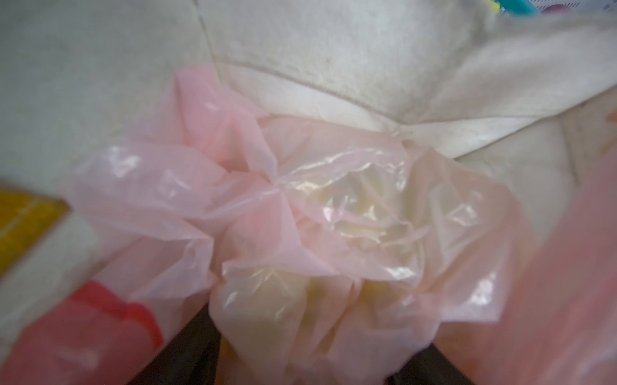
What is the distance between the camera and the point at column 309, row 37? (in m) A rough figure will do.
Approximately 0.06 m
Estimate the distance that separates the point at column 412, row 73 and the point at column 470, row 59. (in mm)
Approximately 16 mm
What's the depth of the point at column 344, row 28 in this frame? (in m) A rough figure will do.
Approximately 0.06 m
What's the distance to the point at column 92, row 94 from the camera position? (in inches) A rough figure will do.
Approximately 2 in
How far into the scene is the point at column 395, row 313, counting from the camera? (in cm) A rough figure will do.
Approximately 8 cm
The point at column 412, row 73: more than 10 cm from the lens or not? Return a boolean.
False
